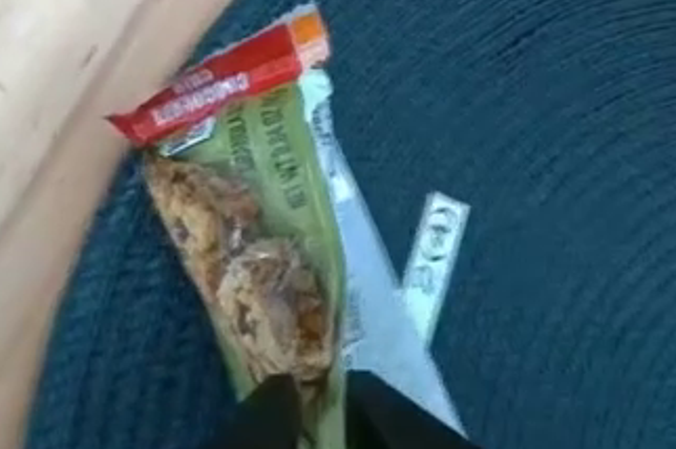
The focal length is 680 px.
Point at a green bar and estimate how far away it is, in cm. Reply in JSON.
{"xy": [255, 265], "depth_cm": 11.7}
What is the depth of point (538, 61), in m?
0.16
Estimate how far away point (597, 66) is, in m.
0.17
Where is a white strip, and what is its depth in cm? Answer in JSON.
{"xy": [433, 250], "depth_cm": 14.8}
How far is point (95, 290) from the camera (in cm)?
12.7
